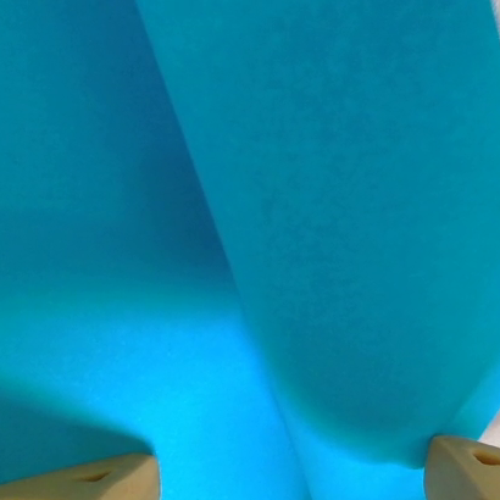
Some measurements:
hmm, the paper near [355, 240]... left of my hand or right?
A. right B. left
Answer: A
